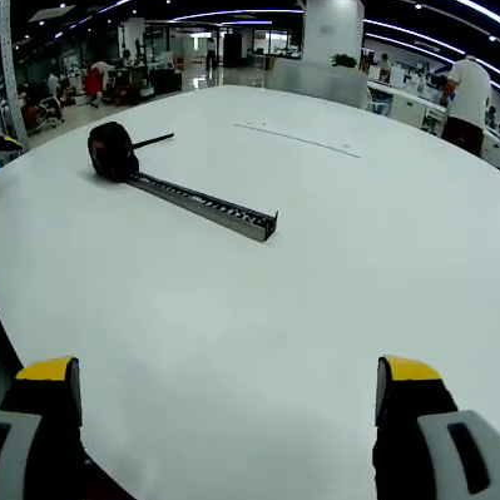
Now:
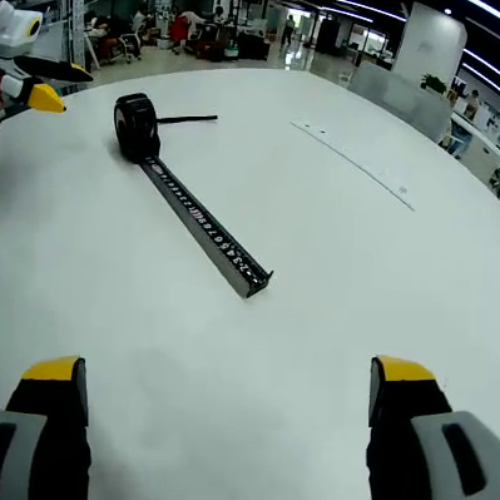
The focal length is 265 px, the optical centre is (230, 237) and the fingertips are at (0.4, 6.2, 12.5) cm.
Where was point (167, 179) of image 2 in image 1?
[157, 184]
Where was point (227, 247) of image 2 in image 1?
[232, 211]
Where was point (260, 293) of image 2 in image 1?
[273, 234]
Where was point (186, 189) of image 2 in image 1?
[177, 186]
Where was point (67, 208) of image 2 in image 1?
[72, 228]
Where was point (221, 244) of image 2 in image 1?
[227, 211]
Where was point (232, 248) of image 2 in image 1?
[237, 211]
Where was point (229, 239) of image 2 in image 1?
[231, 206]
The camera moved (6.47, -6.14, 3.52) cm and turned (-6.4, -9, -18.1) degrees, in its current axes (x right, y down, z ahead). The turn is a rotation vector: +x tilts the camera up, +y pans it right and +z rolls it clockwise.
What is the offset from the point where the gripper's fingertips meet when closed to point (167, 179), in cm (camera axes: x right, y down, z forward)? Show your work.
Same point in image 1: (157, 184)
Lens distortion: small
Without the rotation = (157, 184) rotated by (6.4, 9, 18.1) degrees = (223, 141)
Shift in x = 223 - 167 = 56 px
Pixels from centre = 223 - 230 = -7 px
Depth = (focal length * move right - pixels from centre * move ahead) / shift = (265 * 6.47 - (-7) * 3.52) / 56 = (1714.55 - (-24.64)) / 56 = 1739.19 / 56 = 31.1 cm
Right of the camera: about -7.6 cm
Down from the camera: about -7.0 cm
Offset = (right, down, depth) - fingertips = (-7.6, -7.0, 31.1) - (0.4, 6.2, 12.5) = (-8.0, -13.2, 18.6) cm
Between the fingers? no
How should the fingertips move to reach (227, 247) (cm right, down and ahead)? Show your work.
Same point in image 1: (232, 211)
Lens distortion: small
Without the rotation = (232, 211) rotated by (6.4, 9, 18.1) degrees = (287, 189)
Shift in x = 287 - 227 = 60 px
Pixels from centre = 287 - 230 = 57 px
Depth = (focal length * move right - pixels from centre * move ahead) / shift = (265 * 6.47 - 57 * 3.52) / 60 = (1714.55 - 200.64) / 60 = 1513.91 / 60 = 25.2 cm
Right of the camera = (x - centre x) * depth / focal length = (227 - 230) * 25.2 / 265 = -0.3 cm
Down from the camera = (y - centre y) * depth / focal length = (247 - 237) * 25.2 / 265 = 1.0 cm
Offset = (right, down, depth) - fingertips = (-0.3, 1.0, 25.2) - (0.4, 6.2, 12.5) = (-0.7, -5.2, 12.7) cm
Between the fingers? no
